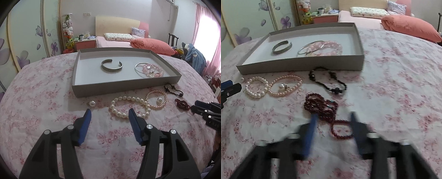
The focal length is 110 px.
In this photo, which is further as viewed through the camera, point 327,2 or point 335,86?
point 327,2

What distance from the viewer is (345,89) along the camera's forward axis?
171 mm

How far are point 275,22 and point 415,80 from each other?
1773 mm

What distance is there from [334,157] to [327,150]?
0.013 metres

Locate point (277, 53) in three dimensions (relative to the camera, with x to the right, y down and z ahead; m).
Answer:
(-0.154, -0.101, 0.273)

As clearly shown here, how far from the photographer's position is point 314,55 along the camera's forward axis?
8.94 inches

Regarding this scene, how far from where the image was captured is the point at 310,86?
18.7 cm

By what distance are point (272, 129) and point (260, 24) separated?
149.3 centimetres

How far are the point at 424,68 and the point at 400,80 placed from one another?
0.108 m

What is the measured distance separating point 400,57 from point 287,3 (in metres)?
2.120

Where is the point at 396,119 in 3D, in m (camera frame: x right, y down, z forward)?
(0.094, 0.044, 0.133)

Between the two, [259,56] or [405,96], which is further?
[259,56]

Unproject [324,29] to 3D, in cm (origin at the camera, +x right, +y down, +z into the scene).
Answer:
(-2.5, -20.2, 32.6)

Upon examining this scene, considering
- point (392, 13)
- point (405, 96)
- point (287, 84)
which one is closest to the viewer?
point (405, 96)

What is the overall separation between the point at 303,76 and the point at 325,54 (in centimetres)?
6.6

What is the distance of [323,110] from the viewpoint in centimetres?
15.2

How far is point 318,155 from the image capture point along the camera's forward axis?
0.381 feet

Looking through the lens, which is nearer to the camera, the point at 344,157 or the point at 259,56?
the point at 344,157

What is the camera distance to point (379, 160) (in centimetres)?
5.0

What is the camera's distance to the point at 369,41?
0.281 meters

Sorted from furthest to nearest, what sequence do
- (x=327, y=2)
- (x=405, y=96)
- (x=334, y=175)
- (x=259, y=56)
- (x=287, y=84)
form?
(x=327, y=2)
(x=259, y=56)
(x=287, y=84)
(x=405, y=96)
(x=334, y=175)

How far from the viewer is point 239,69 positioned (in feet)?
0.717

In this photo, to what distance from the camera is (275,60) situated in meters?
0.193
